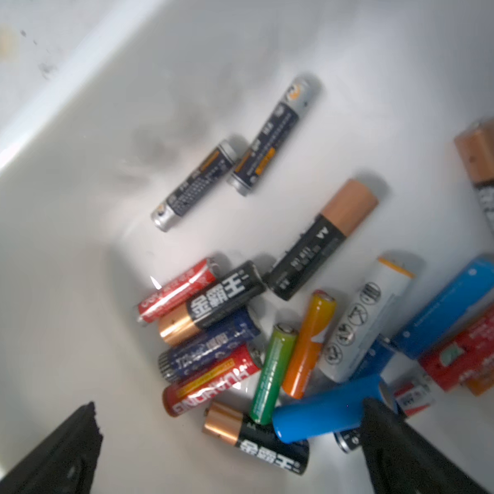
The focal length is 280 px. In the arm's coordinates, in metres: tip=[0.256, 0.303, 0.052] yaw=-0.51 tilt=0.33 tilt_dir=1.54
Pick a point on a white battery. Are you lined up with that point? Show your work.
White battery: at (361, 325)
Spot straight below the gripper: (232, 362)
Offset right in the image ~ 0.053 m
Offset up in the image ~ 0.017 m
Image right, in the arm's axes = (cos(yaw), sin(yaw)) = (cos(-0.51), sin(-0.51)) = (0.873, -0.488)
Image up, in the arm's axes = (-sin(yaw), cos(yaw)) = (0.488, 0.873)
Move = offset right * image right + offset up * image up = 0.053 * (0.873, -0.488) + 0.017 * (0.488, 0.873) = (0.055, -0.011) m
Goal = tip + move = (0.256, 0.303) + (0.055, -0.011) = (0.311, 0.292) m
Length of the move = sqrt(0.055**2 + (-0.011)**2) = 0.056 m
Lined up (within 0.02 m)? 0.056 >= 0.02, so no
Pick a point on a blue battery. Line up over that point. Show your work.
Blue battery: at (480, 277)
Spot straight below the gripper: (232, 362)
Offset right in the image ~ 0.094 m
Offset up in the image ~ 0.040 m
Image right, in the arm's axes = (cos(yaw), sin(yaw)) = (cos(-0.51), sin(-0.51)) = (0.873, -0.488)
Image up, in the arm's axes = (-sin(yaw), cos(yaw)) = (0.488, 0.873)
Move = offset right * image right + offset up * image up = 0.094 * (0.873, -0.488) + 0.040 * (0.488, 0.873) = (0.102, -0.011) m
Goal = tip + move = (0.256, 0.303) + (0.102, -0.011) = (0.358, 0.292) m
Length of the move = sqrt(0.102**2 + (-0.011)**2) = 0.103 m
Lined up before the move (within 0.02 m)? 0.103 >= 0.02, so no
